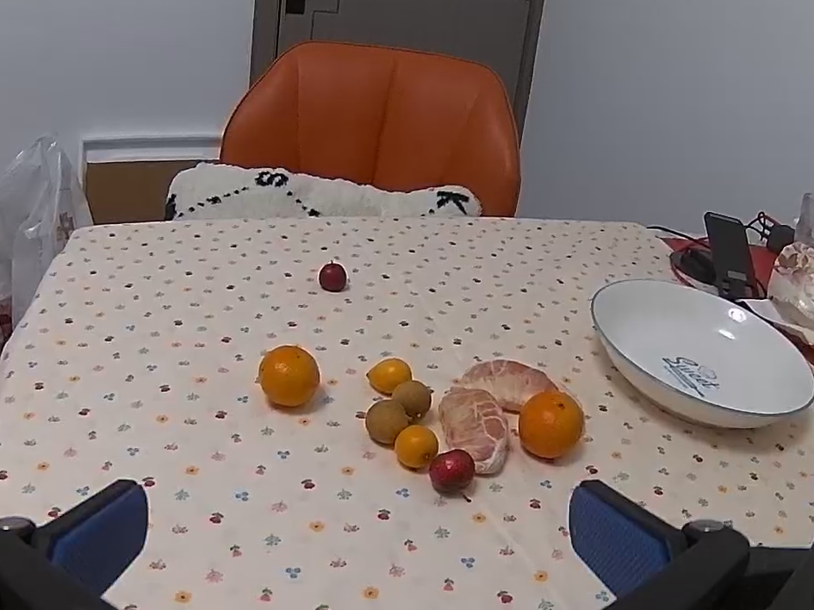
Can you estimate how wide the large orange @ (551, 417) actually is? I need it in centimetres. Tell me briefly.

4.2 cm wide.

